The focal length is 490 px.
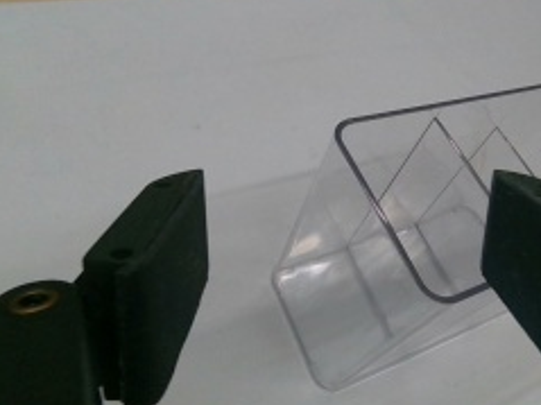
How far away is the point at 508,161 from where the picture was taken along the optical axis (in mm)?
191

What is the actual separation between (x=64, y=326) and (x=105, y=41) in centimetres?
25.5

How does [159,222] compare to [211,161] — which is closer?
[159,222]

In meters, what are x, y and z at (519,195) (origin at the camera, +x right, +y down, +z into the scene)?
(0.048, -0.001, 0.091)

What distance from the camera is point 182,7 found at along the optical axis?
31.7cm

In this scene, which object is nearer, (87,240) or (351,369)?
(351,369)

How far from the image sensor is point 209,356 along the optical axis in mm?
204

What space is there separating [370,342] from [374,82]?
0.665ft

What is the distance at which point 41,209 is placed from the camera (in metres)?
0.226

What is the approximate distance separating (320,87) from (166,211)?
0.229 meters

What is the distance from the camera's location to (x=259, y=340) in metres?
0.211

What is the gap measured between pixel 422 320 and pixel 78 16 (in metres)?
0.266

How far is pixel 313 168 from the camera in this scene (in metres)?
0.267

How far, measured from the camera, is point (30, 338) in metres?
0.065

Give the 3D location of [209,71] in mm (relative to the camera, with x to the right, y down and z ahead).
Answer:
(-35, -77, 291)

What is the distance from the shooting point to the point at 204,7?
32.1cm

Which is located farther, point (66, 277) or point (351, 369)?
point (66, 277)
